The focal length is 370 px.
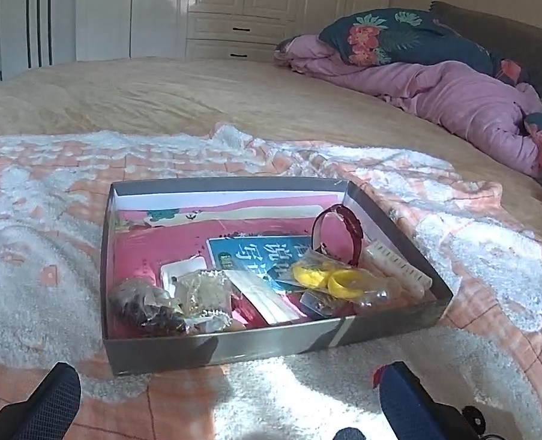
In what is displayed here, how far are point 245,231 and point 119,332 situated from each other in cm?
19.1

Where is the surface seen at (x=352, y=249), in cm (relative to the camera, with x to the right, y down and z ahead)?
(8.3, 2.9, 37.2)

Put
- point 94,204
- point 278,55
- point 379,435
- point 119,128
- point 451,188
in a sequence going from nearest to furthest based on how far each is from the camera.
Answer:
point 379,435
point 94,204
point 451,188
point 119,128
point 278,55

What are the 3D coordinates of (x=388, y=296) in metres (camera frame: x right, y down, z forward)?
(0.102, 0.062, 0.301)

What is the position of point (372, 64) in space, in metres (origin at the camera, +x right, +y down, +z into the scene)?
(0.417, -0.631, 1.366)

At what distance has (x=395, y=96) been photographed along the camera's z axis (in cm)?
136.3

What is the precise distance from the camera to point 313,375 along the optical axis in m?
0.262

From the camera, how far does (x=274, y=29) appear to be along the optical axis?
8.407 ft

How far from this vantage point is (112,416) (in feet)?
0.650

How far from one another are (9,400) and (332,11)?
3.073m

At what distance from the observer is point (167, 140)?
0.620 metres

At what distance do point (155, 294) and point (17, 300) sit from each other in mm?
140

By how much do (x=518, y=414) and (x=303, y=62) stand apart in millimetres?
1634

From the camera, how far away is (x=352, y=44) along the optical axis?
1332 millimetres

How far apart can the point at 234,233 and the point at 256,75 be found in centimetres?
113.3

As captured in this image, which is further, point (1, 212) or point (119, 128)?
point (119, 128)

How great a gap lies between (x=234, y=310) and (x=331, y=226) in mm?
134

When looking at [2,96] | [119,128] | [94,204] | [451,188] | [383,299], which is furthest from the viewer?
[2,96]

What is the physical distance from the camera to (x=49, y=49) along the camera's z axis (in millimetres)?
2589

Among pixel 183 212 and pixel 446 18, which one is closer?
pixel 183 212

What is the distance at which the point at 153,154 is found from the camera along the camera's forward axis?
0.558 metres

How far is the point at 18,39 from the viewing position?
243.6 cm

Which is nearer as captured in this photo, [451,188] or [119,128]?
[451,188]
